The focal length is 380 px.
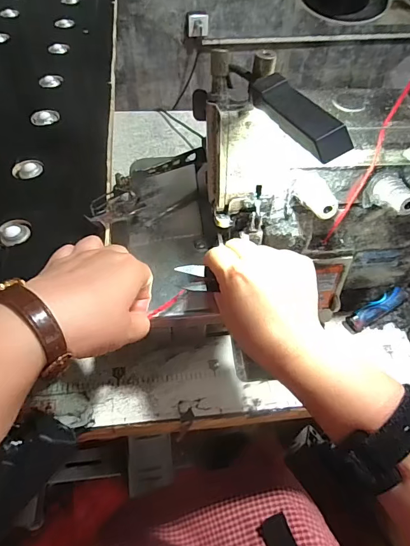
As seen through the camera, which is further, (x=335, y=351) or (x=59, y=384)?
(x=335, y=351)

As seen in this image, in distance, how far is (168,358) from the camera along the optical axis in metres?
0.414

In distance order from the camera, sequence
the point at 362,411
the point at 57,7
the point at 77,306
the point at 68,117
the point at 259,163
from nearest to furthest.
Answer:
1. the point at 77,306
2. the point at 362,411
3. the point at 259,163
4. the point at 68,117
5. the point at 57,7

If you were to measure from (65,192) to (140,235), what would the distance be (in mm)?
94

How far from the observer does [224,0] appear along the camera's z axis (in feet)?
5.215

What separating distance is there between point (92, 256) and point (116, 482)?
933 millimetres

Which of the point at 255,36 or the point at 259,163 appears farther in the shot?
the point at 255,36

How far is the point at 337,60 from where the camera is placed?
1.950 meters

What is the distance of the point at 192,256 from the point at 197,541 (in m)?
0.419

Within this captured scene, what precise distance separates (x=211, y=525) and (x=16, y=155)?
0.551 meters

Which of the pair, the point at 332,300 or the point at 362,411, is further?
the point at 332,300

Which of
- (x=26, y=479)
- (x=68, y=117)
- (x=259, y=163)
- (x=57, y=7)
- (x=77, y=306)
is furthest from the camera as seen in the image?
(x=26, y=479)

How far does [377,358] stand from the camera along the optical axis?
43.2 cm

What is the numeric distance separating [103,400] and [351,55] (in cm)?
219.8

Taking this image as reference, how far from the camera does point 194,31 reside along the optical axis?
1.623 m

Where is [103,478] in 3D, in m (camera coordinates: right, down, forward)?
(-0.257, 0.519, 0.999)

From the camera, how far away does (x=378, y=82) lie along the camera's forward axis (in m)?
2.043

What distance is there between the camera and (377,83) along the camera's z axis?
6.739 ft

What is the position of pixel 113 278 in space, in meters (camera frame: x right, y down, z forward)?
(-0.058, 0.003, 0.243)

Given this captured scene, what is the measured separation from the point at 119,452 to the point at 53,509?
0.605ft

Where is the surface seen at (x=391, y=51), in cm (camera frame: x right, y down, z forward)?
(98.6, -117.5, 192.2)

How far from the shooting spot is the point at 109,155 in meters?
0.445

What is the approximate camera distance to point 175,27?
1631mm
